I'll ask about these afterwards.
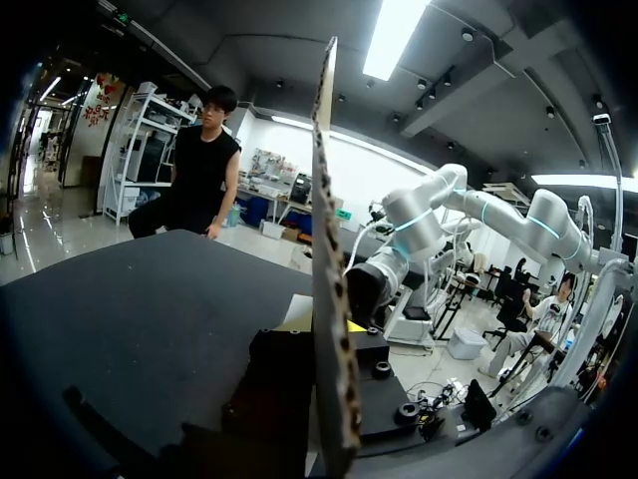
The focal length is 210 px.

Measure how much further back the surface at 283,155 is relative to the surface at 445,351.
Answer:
The surface at 283,155 is farther by 3.19 metres.
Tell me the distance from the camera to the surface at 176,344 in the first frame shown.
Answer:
It's 0.22 metres away.
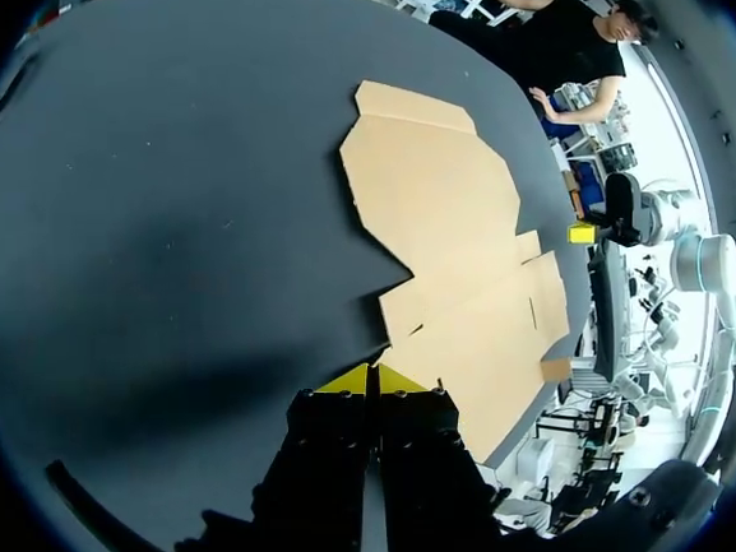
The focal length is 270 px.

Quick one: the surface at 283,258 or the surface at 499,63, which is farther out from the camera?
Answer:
The surface at 499,63 is further.
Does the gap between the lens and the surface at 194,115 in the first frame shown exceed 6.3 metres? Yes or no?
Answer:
no
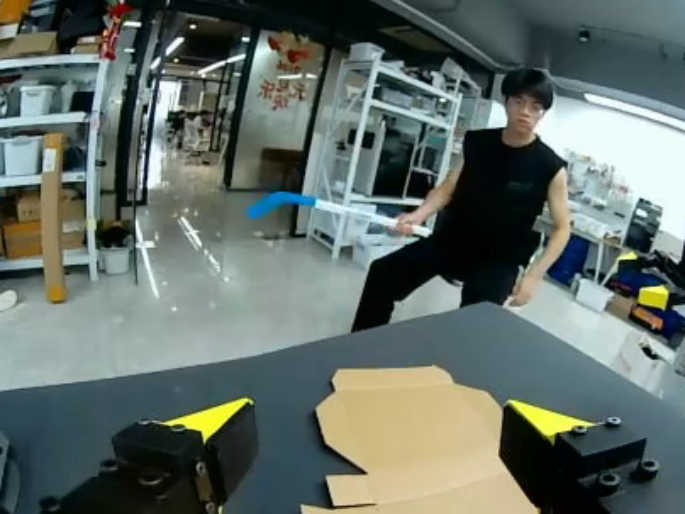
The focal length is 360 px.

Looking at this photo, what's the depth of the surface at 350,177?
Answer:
Its depth is about 2.99 metres.
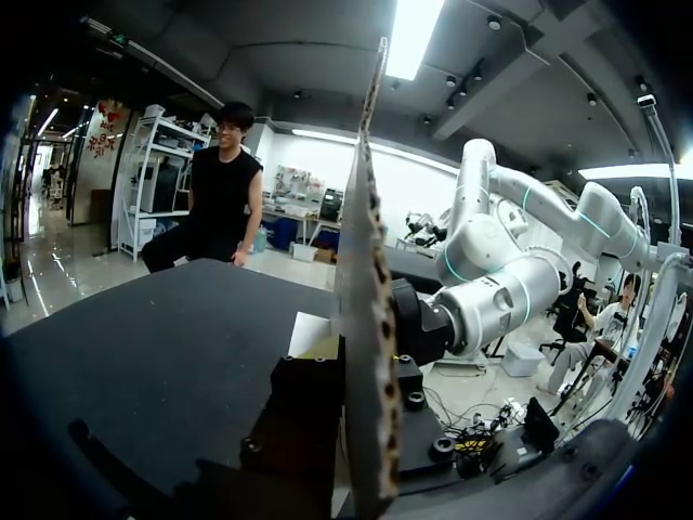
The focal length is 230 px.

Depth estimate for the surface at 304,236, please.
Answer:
It's about 4.56 metres away.
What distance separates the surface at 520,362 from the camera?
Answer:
Its depth is about 1.45 metres.
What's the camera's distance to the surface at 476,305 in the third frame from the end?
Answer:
0.24 metres, roughly.
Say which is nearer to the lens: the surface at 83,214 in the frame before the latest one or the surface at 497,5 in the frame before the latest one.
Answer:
It's the surface at 83,214 in the frame before the latest one.
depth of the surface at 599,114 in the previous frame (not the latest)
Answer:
Maybe 3.75 metres.
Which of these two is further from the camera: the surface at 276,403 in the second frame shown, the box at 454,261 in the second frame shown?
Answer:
It's the box at 454,261 in the second frame shown.
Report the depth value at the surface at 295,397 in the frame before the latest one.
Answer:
That's 0.42 metres.
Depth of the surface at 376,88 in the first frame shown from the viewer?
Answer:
Roughly 3.14 metres from the viewpoint.
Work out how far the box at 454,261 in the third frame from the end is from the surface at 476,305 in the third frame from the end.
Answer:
Estimated: 0.05 metres.
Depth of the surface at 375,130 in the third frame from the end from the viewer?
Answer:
Depth: 0.20 metres.
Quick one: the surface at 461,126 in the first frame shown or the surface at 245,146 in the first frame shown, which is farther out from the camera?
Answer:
Looks like the surface at 245,146 in the first frame shown.
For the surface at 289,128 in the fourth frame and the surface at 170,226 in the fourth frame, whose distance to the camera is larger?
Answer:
I'd go with the surface at 289,128 in the fourth frame.
